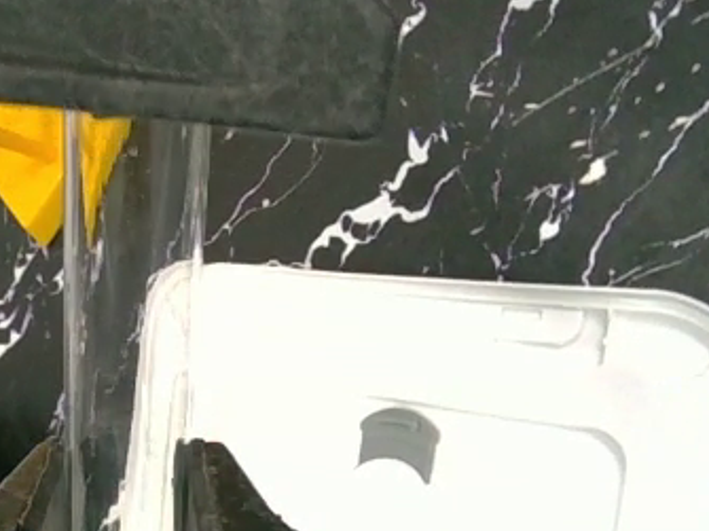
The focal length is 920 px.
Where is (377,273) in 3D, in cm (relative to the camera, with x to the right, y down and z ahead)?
(0.7, 0.4, 34.1)

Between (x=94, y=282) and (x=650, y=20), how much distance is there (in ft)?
0.815

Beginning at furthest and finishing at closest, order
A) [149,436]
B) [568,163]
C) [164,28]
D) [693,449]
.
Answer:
[568,163], [693,449], [149,436], [164,28]

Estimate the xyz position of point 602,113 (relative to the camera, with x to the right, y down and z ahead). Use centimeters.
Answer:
(7.6, -4.7, 31.6)

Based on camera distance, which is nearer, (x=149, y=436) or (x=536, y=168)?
(x=149, y=436)

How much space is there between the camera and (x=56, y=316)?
0.412m

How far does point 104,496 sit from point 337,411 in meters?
0.210

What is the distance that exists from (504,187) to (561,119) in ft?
0.090

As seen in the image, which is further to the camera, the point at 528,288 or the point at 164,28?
the point at 528,288

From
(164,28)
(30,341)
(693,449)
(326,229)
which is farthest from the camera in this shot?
(30,341)

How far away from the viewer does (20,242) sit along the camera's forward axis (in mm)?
433

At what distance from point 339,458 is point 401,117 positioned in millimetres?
126

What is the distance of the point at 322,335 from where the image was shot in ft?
1.112

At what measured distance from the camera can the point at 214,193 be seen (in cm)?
38.3

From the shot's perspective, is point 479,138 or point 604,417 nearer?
point 604,417

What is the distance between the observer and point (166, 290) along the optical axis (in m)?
0.117

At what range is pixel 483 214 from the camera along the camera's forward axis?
1.074 feet

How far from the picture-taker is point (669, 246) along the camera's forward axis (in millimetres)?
299

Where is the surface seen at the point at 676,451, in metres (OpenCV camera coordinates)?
(0.090, 0.054, 0.279)

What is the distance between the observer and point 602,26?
322mm

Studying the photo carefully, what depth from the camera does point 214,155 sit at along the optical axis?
1.267 ft

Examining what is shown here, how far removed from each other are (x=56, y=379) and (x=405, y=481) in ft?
0.588

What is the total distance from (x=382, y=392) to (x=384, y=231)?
59 millimetres
